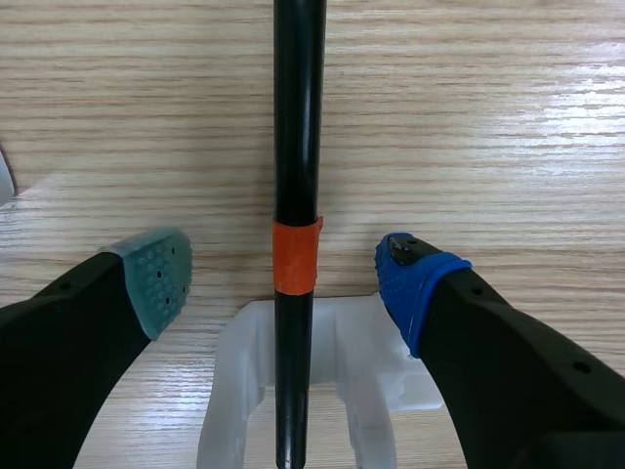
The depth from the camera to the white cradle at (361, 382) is thirteen centimetres.
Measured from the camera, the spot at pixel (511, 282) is fifteen centimetres away.
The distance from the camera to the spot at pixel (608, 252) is fifteen centimetres.
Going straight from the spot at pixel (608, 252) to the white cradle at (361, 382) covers eleven centimetres.
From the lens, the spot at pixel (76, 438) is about nine centimetres away.
